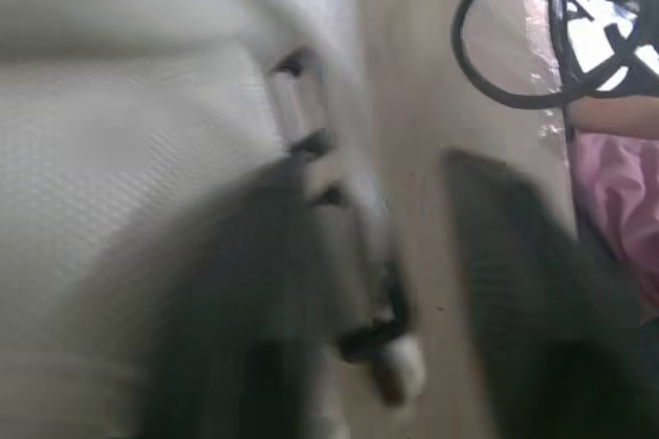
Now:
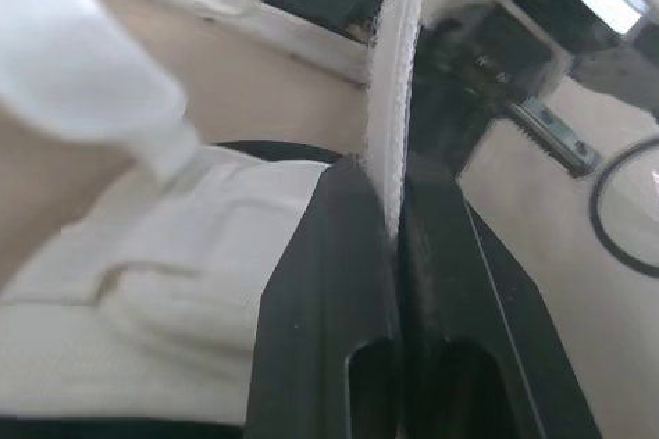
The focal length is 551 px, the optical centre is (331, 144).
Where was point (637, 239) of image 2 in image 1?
[496, 54]
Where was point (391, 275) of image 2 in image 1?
on the gripper
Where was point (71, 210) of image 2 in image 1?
out of view
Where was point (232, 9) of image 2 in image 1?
out of view
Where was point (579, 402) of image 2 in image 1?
on the gripper
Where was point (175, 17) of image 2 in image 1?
out of view
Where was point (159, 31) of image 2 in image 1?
out of view
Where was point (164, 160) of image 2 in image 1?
out of view
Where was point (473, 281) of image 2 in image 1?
on the gripper
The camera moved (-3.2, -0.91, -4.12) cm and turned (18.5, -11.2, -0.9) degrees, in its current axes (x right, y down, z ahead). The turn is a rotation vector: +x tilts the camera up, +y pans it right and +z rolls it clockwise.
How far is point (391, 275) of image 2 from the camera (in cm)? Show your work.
Same point in image 1: it moves with the camera, so can't triangulate
Depth by eye ≈ 6.4 cm
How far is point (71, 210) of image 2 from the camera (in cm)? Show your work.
Same point in image 1: out of view, so can't triangulate
Depth by eye ≈ 15.6 cm
